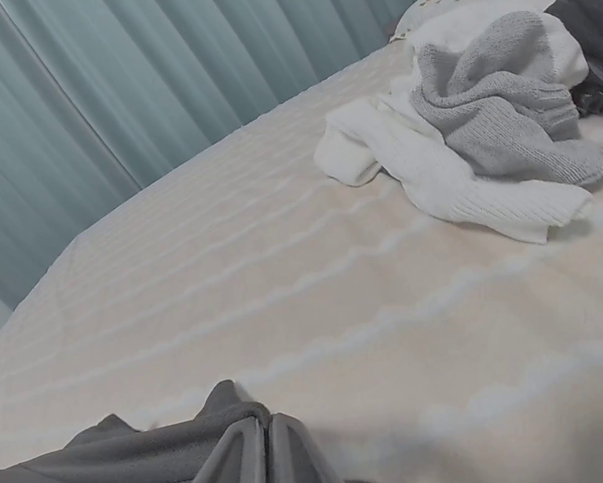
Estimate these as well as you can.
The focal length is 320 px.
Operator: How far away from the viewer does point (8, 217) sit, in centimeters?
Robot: Point (8, 217) sits about 152.0 cm away.
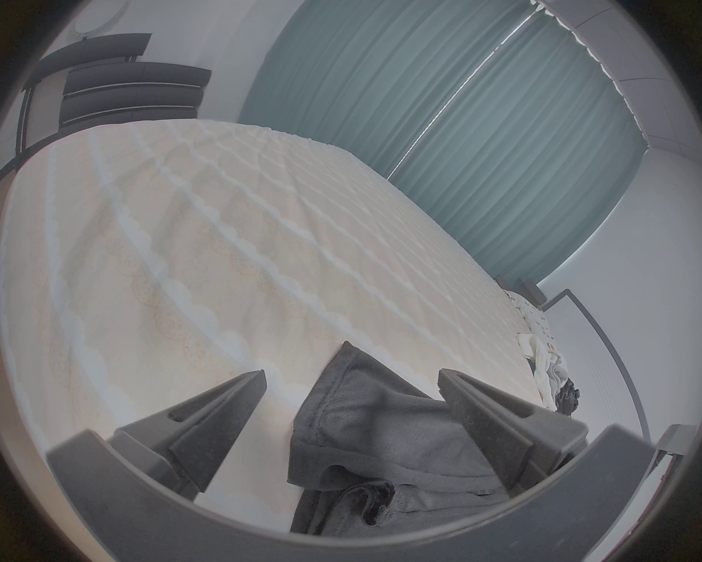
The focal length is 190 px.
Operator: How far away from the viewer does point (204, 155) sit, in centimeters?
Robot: Point (204, 155) sits about 21.6 cm away.
